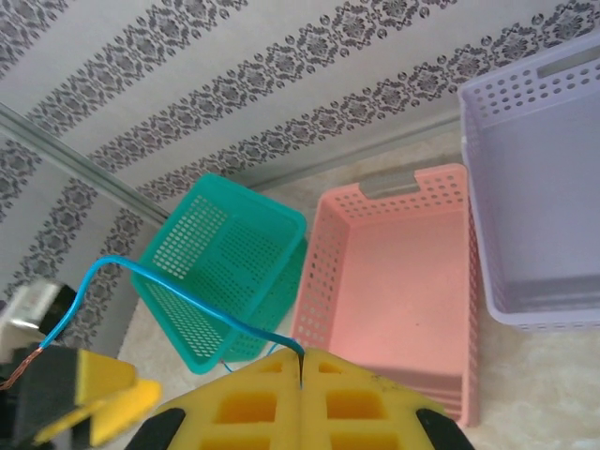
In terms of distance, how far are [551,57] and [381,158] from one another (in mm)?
271

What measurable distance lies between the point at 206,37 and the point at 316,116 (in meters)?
0.217

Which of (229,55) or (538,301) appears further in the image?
(229,55)

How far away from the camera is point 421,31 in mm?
499

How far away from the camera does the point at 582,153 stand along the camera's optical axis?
0.443 m

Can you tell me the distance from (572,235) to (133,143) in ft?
2.587

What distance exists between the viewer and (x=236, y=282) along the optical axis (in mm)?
686

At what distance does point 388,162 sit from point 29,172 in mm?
743

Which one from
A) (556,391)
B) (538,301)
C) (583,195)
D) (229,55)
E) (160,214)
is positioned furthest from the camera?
(160,214)

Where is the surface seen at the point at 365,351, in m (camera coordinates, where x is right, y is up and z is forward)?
(0.084, -0.158, 0.477)

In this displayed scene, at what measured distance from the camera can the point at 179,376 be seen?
2.175 ft

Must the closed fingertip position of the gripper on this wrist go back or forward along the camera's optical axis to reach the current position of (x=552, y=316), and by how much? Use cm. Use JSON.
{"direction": "forward", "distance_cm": 21.9}

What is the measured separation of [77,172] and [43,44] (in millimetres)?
315

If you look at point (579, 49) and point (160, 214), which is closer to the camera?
point (579, 49)

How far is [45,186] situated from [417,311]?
80.6 centimetres

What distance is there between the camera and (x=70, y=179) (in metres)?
0.847

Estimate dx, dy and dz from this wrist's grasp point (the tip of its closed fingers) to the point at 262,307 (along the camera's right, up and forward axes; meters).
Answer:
(-0.053, -0.076, 0.425)

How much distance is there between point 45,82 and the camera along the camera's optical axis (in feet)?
2.215

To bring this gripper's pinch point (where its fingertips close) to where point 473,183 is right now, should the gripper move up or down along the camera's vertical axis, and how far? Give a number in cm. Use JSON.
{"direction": "up", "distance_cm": 8.8}

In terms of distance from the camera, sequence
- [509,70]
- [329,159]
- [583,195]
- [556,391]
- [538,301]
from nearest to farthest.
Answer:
[556,391] → [538,301] → [583,195] → [509,70] → [329,159]

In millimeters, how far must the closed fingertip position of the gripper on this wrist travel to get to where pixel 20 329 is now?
288

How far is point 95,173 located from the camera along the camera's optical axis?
2.871ft

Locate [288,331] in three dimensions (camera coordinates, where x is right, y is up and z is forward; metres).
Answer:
(-0.018, -0.157, 0.566)

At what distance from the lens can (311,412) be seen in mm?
63

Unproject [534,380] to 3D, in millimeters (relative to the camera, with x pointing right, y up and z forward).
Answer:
(234, -151, 364)

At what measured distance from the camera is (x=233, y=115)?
2.236 ft

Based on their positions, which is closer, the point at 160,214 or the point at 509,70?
the point at 509,70
